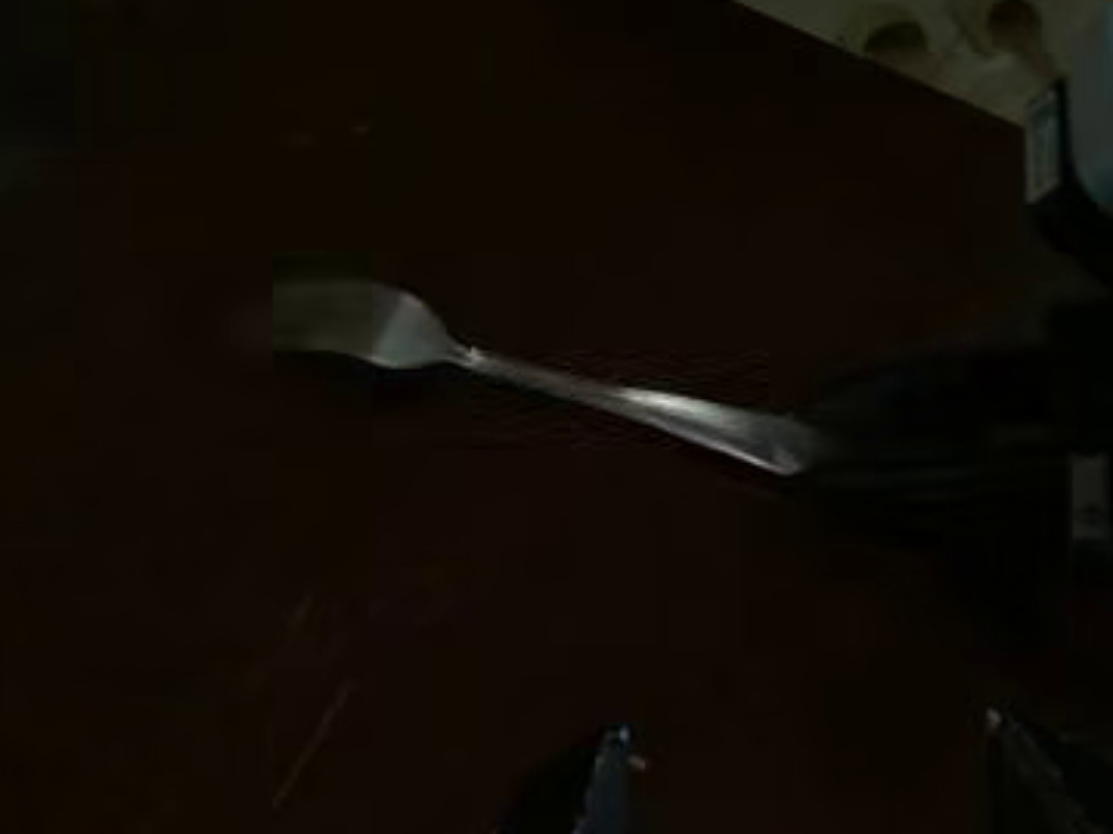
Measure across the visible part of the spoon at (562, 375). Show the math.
True size: about 15.3 cm
Opposite edges: (273, 304), (824, 440)
Size in the image = sqrt((824 - 273)^2 + (440 - 304)^2) = 568 px
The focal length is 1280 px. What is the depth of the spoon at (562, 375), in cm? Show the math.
Distance from the camera = focal length * true size / size in the image = 1280 * 15.3 / 568 = 34.5 cm
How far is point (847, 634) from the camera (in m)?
0.306
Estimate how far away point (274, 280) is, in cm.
35.1
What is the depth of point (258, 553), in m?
0.295
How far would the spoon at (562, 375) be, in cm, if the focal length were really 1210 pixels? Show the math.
Distance from the camera = focal length * true size / size in the image = 1210 * 15.3 / 568 = 32.6 cm
